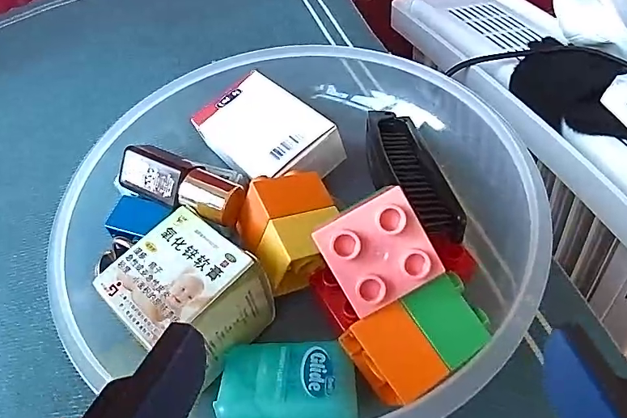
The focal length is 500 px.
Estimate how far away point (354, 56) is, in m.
0.28
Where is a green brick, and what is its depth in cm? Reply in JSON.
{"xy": [438, 308], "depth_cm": 16.1}
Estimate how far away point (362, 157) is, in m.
0.27
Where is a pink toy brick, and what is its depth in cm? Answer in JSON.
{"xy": [375, 247], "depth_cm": 15.4}
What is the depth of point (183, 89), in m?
0.27
